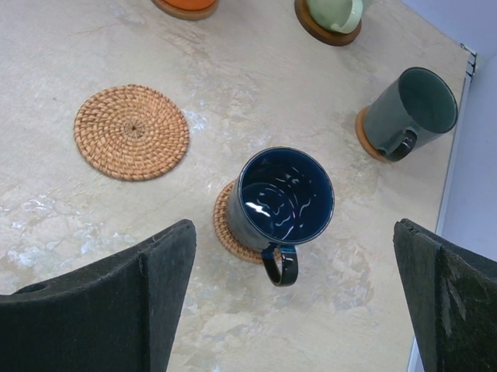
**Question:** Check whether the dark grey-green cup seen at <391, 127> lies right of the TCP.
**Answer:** yes

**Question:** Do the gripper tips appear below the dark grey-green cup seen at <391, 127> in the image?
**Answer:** yes

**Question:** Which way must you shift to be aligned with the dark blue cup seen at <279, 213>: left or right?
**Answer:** left

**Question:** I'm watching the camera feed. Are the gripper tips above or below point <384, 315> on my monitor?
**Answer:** above

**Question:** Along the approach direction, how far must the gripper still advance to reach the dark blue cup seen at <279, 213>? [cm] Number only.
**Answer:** 13.3

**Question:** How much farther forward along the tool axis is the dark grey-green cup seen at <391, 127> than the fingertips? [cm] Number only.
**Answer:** 23.2

